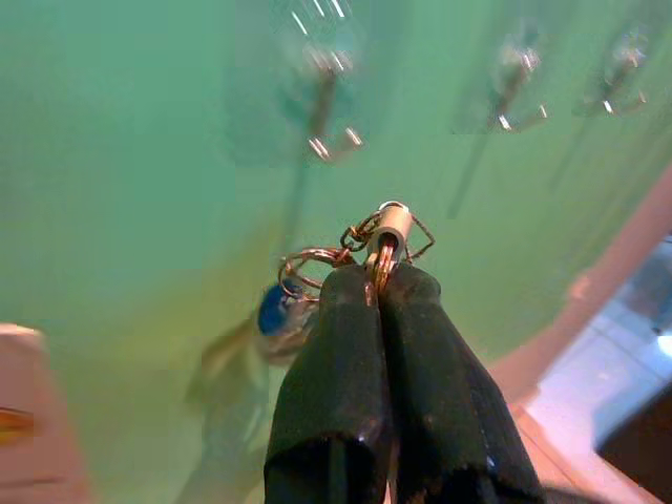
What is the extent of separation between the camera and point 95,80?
0.088m

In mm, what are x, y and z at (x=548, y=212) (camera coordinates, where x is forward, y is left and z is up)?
(292, -143, 27)

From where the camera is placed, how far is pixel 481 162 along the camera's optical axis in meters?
0.199

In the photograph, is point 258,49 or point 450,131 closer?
point 258,49

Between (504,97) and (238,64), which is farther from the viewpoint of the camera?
(504,97)

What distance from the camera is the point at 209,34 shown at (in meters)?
0.097

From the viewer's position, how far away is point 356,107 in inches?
5.32

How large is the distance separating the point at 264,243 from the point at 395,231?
6.1 cm

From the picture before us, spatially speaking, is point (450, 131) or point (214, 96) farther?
point (450, 131)

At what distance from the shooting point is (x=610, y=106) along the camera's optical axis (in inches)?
9.73

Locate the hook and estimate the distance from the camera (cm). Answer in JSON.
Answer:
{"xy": [327, 142], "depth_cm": 13.7}

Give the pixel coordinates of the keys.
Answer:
(357, 246)

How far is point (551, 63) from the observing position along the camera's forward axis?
0.604 ft

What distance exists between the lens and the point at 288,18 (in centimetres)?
10.6

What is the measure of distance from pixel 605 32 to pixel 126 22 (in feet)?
0.671

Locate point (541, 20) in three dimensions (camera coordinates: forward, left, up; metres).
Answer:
(0.163, -0.077, 0.089)

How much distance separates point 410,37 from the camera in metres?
0.131

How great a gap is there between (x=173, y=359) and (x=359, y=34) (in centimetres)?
12.5

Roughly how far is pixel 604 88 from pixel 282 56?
199 millimetres
